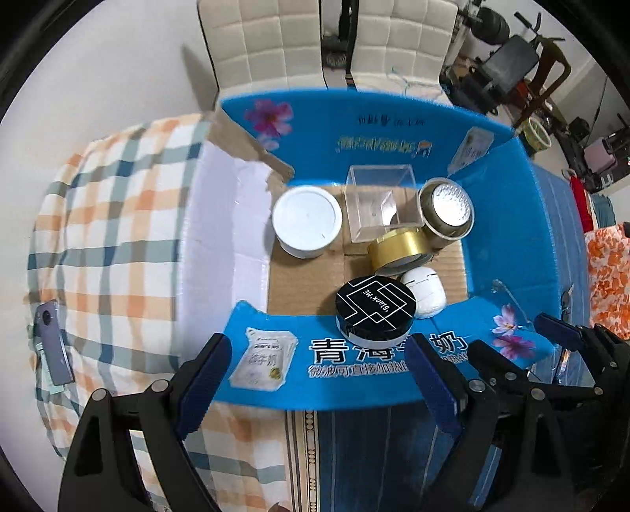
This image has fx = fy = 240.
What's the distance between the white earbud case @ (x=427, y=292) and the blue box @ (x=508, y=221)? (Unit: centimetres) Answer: 12.8 centimetres
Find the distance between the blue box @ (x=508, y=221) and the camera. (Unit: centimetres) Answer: 20.1 centimetres
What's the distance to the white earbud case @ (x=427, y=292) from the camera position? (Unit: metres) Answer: 0.227 metres
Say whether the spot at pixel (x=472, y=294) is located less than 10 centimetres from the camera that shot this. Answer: No
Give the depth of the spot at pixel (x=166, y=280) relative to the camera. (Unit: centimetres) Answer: 25.1 centimetres
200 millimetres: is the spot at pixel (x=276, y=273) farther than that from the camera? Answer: Yes
